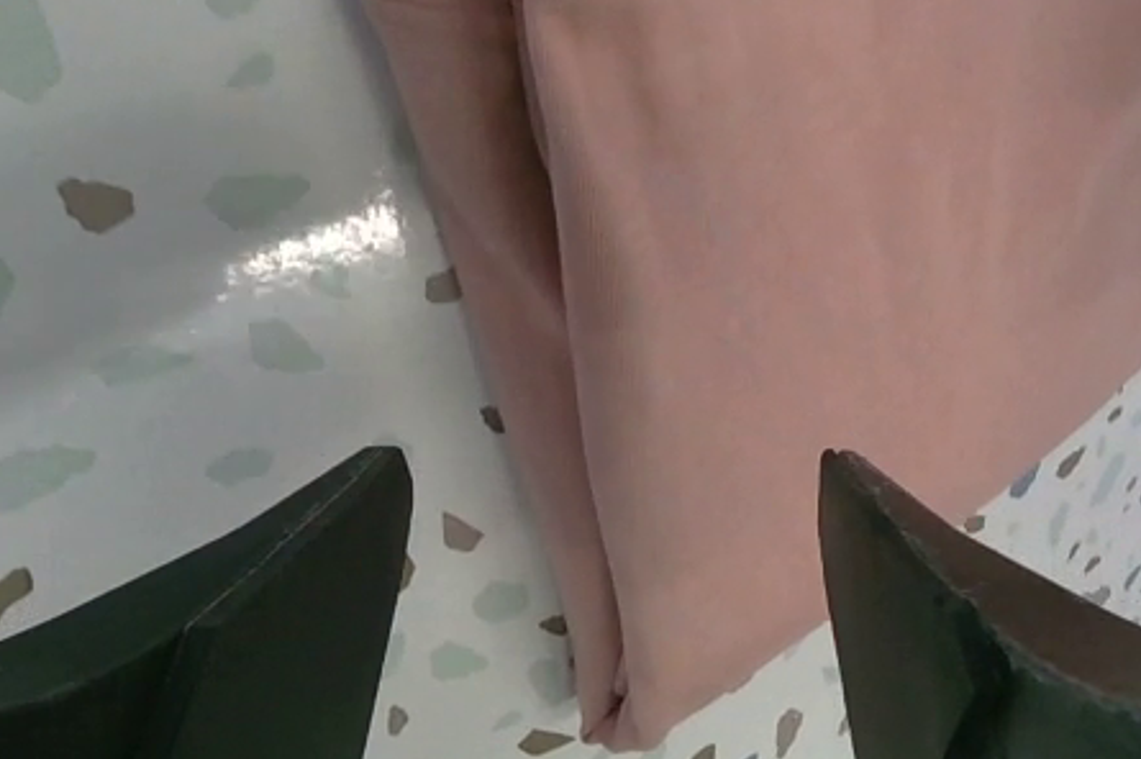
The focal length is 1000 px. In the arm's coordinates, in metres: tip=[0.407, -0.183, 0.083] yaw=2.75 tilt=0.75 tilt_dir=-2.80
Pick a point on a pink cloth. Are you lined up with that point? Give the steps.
Pink cloth: pixel (806, 62)
Where the gripper would land, going straight down: (420, 317)
Offset right in the picture ≈ 0.069 m
Offset up in the picture ≈ 0.050 m
Picture right, in the arm's axes = (cos(yaw), sin(yaw)) = (cos(2.75), sin(2.75)) = (-0.924, 0.382)
Picture up, in the arm's axes = (-sin(yaw), cos(yaw)) = (-0.382, -0.924)
Move = offset right × picture right + offset up × picture up = 0.069 × (-0.924, 0.382) + 0.050 × (-0.382, -0.924) = (-0.083, -0.020) m
New position = tip + move = (0.407, -0.183) + (-0.083, -0.020) = (0.324, -0.203) m
Distance to move = √((-0.083)² + (-0.020)²) = 0.085 m
Lined up (within 0.02 m)? 0.085 ≥ 0.02, so no
